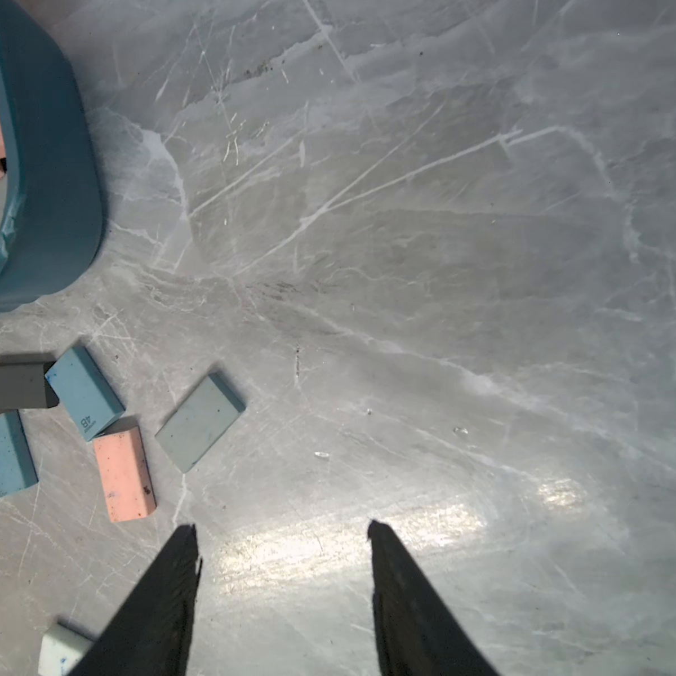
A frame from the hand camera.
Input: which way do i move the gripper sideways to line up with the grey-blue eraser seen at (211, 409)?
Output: left
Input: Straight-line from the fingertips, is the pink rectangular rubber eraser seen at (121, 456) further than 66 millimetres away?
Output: yes
